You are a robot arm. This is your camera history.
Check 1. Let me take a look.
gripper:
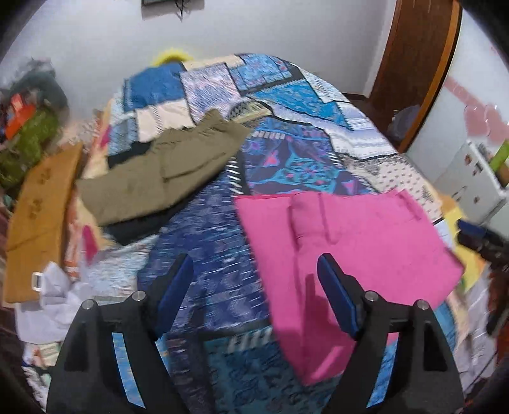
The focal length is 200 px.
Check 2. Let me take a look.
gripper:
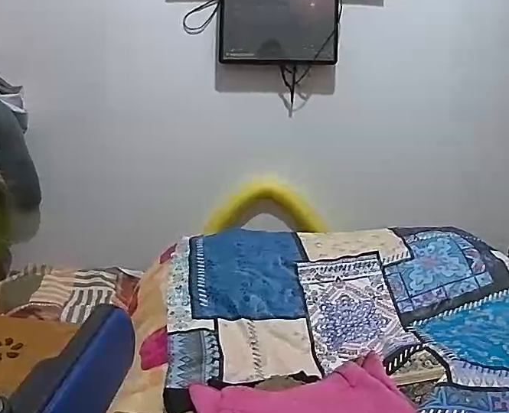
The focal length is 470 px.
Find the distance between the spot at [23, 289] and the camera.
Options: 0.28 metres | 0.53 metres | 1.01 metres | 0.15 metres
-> 1.01 metres
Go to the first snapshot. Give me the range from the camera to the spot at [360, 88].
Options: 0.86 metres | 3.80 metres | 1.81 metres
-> 1.81 metres
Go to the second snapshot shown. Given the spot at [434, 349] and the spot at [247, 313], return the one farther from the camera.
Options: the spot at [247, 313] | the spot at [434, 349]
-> the spot at [247, 313]
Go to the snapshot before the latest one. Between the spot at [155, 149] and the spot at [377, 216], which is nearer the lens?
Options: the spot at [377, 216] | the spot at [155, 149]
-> the spot at [377, 216]
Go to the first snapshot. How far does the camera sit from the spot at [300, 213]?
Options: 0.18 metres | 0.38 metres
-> 0.18 metres
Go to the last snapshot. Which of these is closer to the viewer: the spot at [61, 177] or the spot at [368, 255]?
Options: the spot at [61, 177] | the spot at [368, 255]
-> the spot at [368, 255]
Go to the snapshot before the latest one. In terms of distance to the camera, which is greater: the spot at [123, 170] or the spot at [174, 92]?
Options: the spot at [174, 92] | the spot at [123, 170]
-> the spot at [174, 92]
